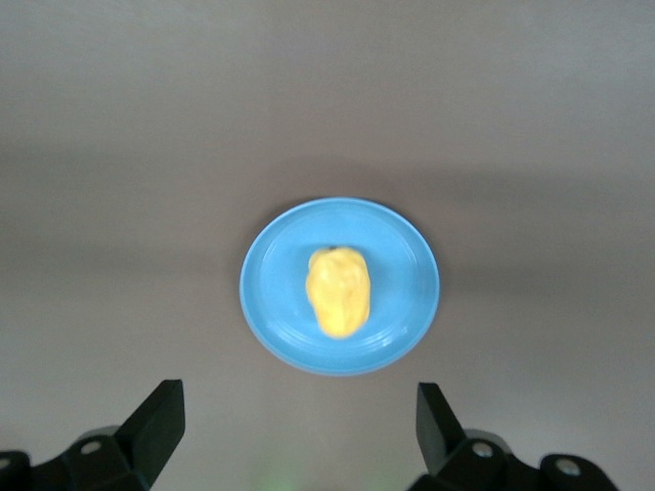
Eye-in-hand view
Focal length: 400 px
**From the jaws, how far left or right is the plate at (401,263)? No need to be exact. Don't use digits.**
eighty-four millimetres to the right

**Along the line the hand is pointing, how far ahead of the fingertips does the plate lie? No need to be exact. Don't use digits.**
two hundred thirty-four millimetres

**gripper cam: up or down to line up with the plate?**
up

